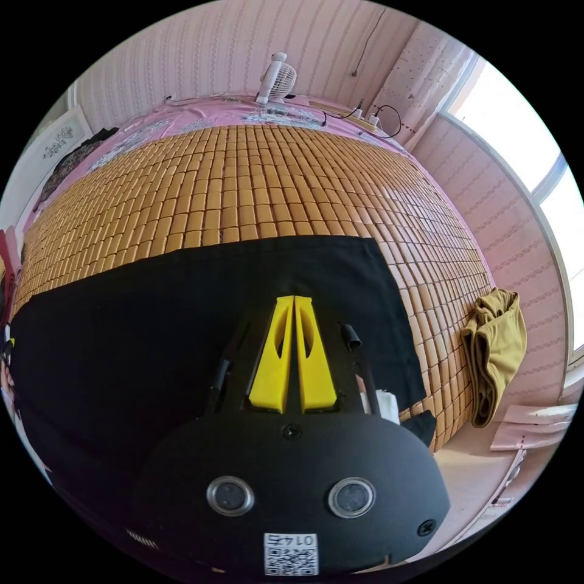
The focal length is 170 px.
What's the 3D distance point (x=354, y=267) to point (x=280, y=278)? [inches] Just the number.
3.9
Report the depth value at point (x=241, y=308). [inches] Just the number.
6.4
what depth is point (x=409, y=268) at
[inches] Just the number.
9.1
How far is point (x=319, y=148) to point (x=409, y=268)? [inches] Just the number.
14.1
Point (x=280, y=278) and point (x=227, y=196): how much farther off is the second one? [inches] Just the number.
1.4
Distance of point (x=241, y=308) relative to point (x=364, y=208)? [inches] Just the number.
10.4
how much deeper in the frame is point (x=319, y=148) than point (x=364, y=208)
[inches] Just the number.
2.5
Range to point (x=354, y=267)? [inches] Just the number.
8.2
